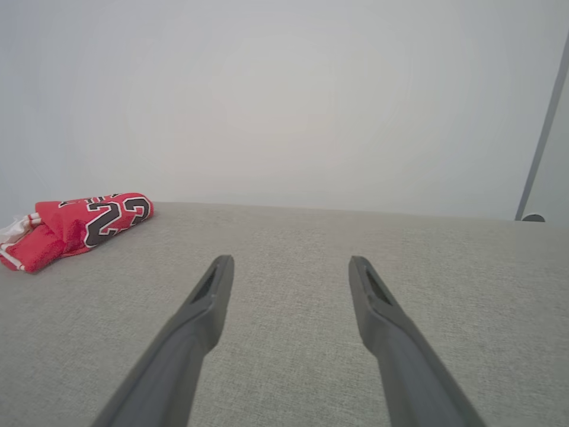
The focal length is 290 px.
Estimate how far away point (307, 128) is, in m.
0.643
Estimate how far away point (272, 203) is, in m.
0.762
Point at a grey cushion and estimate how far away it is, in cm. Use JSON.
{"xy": [531, 298], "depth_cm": 25.3}
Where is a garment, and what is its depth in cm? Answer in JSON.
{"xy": [57, 233], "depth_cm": 38.3}
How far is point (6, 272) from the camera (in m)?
0.387
